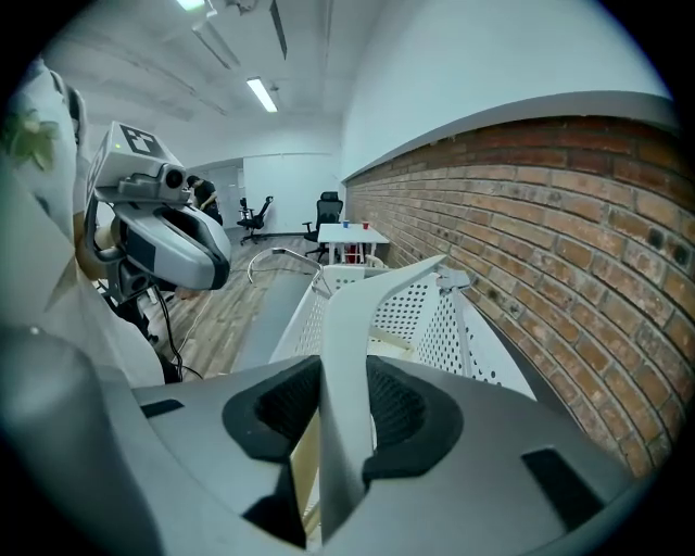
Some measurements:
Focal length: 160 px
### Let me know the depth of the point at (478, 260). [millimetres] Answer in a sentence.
That's 534mm.

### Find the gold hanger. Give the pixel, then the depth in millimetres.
I'd need a view that shows the gold hanger, and this one doesn't.

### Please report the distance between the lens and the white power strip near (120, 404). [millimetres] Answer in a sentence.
I can't spot any white power strip.

